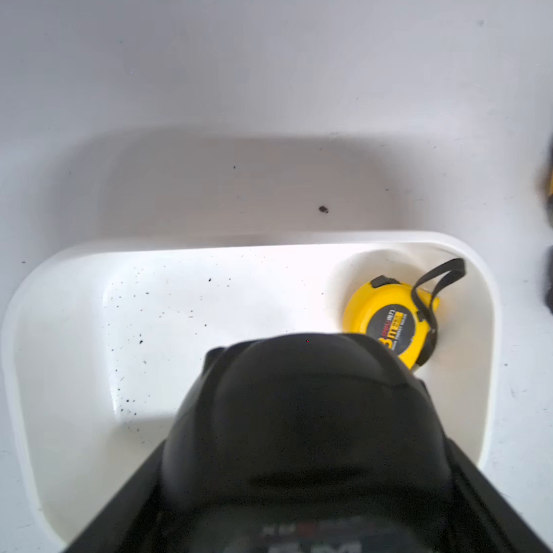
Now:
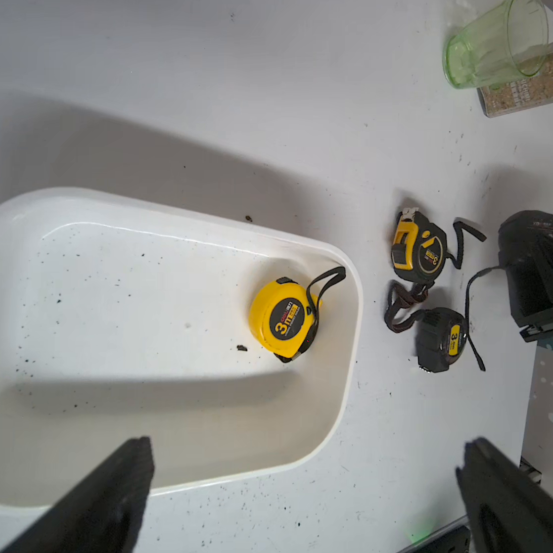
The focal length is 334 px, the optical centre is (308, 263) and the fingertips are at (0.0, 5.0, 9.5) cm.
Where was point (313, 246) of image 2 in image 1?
[411, 240]
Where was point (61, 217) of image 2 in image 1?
[121, 259]
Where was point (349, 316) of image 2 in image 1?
[481, 317]
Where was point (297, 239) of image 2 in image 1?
[386, 236]
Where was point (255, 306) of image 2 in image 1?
[348, 318]
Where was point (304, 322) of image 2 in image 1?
[416, 331]
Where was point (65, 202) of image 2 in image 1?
[104, 255]
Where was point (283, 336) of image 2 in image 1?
[388, 352]
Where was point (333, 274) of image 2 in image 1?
[446, 271]
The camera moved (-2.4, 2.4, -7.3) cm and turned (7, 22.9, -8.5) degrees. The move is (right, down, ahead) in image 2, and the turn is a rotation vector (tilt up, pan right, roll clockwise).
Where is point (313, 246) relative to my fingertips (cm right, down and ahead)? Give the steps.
Same point in image 1: (411, 240)
Lens distortion: small
Without the rotation = (411, 240) rotated by (-7, -22.9, 8.5) degrees = (274, 286)
Disparity in y = 286 - 246 = 40 px
Pixels from centre = 286 - 263 = 23 px
Depth = (focal length × move down - pixels from centre × move ahead) / disparity = (334 × 2.4 - 23 × (-7.3)) / 40 = (801.6 - (-167.9)) / 40 = 969.5 / 40 = 24.2 cm
Right of the camera = (x - centre x) × depth / focal length = (313 - 308) × 24.2 / 334 = 0.4 cm
Down from the camera = (y - centre y) × depth / focal length = (246 - 263) × 24.2 / 334 = -1.2 cm
Offset = (right, down, depth) - fingertips = (0.4, -1.2, 24.2) - (0.0, 5.0, 9.5) = (0.4, -6.2, 14.7) cm
Between the fingers? no
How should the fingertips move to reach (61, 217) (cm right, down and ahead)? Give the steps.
Same point in image 1: (121, 259)
Lens distortion: small
Without the rotation = (121, 259) rotated by (-7, -22.9, 8.5) degrees = (-121, 255)
Disparity in x = -121 - 61 = -182 px
Pixels from centre = -121 - 308 = -429 px
Depth = (focal length × move right - pixels from centre × move ahead) / disparity = (334 × (-2.4) - (-429) × (-7.3)) / (-182) = (-801.6 - 3131.7) / (-182) = -3933.3 / (-182) = 21.6 cm
Right of the camera ≈ -16.0 cm
Down from the camera ≈ -2.7 cm
Offset = (right, down, depth) - fingertips = (-16.0, -2.7, 21.6) - (0.0, 5.0, 9.5) = (-16.0, -7.7, 12.1) cm
Between the fingers? no
